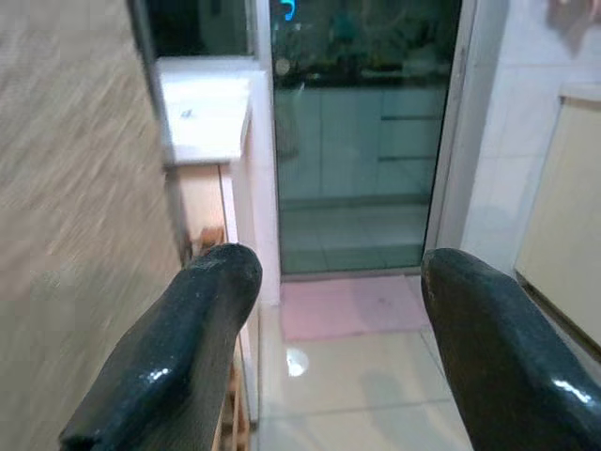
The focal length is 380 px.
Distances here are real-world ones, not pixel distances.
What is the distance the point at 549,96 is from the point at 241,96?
85.8cm

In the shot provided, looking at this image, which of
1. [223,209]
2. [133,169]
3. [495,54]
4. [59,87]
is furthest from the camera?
[495,54]

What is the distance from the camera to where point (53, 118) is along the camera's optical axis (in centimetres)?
20.2

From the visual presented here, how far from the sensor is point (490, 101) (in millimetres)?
1067

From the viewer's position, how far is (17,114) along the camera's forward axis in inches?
6.86

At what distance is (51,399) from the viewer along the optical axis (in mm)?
186

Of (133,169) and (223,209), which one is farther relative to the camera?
(223,209)

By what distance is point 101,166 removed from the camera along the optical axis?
252 mm

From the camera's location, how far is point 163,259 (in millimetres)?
372

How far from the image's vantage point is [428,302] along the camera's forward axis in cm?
10.1

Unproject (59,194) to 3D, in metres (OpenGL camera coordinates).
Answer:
(-0.132, 0.017, -0.203)

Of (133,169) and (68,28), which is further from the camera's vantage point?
(133,169)

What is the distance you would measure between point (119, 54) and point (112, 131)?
0.235 ft

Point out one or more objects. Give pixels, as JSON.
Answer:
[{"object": "pink mat", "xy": [347, 304]}]

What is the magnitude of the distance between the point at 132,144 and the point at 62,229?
0.417 feet

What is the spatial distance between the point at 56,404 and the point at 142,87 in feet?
0.865

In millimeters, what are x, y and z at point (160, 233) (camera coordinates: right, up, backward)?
(-138, -7, -365)

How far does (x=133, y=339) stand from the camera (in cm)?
6.2
